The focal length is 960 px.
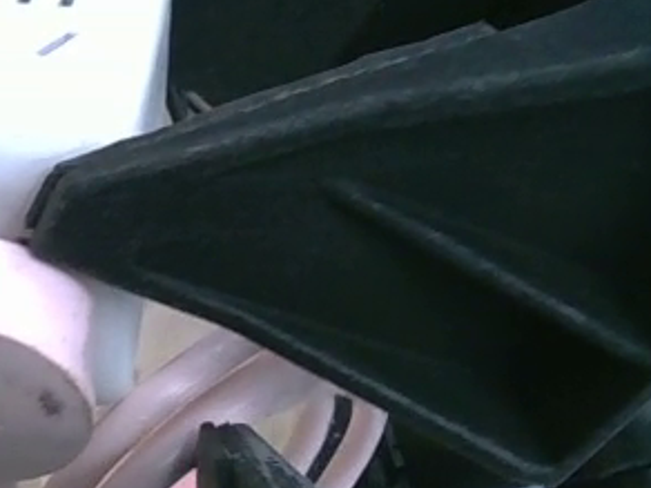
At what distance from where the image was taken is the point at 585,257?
0.444ft

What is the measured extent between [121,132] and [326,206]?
2.7 cm

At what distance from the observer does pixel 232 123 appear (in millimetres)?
115

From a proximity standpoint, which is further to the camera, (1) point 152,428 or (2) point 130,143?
(1) point 152,428

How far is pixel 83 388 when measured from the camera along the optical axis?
0.116 m

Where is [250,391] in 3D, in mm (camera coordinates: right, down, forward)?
(-12, 23, 152)

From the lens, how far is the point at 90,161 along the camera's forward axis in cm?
11.4

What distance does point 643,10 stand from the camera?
0.379 ft

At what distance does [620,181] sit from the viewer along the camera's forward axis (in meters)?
0.129

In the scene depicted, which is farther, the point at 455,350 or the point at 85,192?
the point at 455,350

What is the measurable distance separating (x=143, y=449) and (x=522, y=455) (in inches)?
2.18

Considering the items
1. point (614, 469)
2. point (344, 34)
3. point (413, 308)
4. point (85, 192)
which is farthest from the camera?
point (614, 469)

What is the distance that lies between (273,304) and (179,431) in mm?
33

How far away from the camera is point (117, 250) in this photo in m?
0.118

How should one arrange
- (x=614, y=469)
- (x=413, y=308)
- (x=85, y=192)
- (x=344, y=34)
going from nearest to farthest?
(x=85, y=192)
(x=413, y=308)
(x=344, y=34)
(x=614, y=469)

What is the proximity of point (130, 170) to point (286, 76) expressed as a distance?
7.7cm

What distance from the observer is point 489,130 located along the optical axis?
120mm

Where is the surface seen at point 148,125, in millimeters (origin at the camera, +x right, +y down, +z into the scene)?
(-24, -16, 127)

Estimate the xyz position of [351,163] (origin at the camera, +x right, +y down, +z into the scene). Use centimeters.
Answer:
(0.2, -1.0, 11.9)

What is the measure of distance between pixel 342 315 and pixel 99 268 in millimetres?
34

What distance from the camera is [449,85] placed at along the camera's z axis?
11.4 cm

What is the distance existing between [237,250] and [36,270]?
26 millimetres

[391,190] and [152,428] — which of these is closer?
[391,190]
